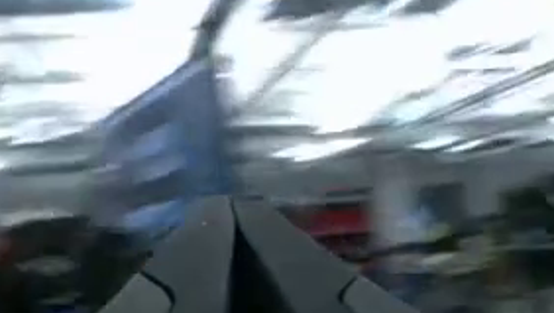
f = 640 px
The actual distance between the spot at [413, 170] and the spot at [364, 243] is close to 0.65 metres.
In camera coordinates, the spot at [496, 109] has a depth of 4.76 metres.
Comparing the spot at [340, 221] with the spot at [120, 128], the object at greater depth is the spot at [340, 221].
In this photo, of the spot at [75, 0] and the spot at [244, 75], the more distant one is the spot at [244, 75].
